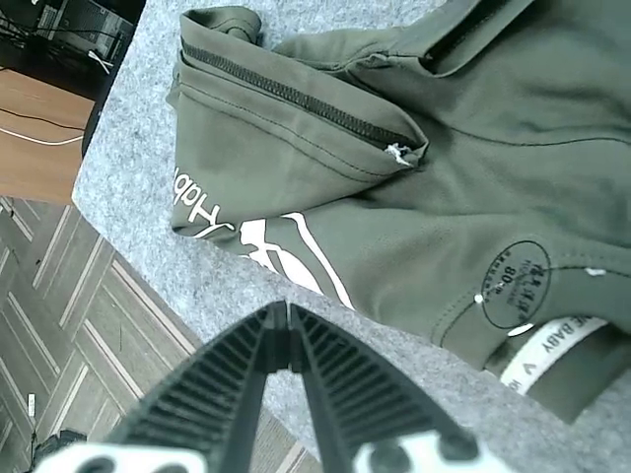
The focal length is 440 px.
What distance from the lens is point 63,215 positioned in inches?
61.22

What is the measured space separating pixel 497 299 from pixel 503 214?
0.106 ft

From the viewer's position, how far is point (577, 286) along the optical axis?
0.145m

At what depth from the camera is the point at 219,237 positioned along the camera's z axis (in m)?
0.264

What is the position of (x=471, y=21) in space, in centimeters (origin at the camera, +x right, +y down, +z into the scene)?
(6.6, -9.1, 18.7)

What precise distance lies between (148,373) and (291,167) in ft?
3.990

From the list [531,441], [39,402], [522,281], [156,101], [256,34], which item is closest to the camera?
[522,281]

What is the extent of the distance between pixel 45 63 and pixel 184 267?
1.249m

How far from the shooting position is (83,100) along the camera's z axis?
124.4 cm

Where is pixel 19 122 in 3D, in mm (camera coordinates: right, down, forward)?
(-765, -299, 1161)

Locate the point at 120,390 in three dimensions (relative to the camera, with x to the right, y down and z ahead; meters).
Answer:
(-0.567, 0.451, 1.318)

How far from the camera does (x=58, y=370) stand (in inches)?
58.89

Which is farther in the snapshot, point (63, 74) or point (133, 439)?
point (63, 74)

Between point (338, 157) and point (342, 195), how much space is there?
0.74 inches

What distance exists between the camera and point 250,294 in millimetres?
262

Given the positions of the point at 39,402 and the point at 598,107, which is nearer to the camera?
the point at 598,107

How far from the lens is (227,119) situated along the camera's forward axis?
0.236m

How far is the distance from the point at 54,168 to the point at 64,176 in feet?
0.129

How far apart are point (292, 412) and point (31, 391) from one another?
1.720 m

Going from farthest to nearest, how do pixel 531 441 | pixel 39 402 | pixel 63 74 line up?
pixel 39 402
pixel 63 74
pixel 531 441

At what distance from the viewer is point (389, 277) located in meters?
0.192

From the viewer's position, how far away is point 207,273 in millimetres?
281

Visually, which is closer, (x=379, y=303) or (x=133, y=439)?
(x=133, y=439)
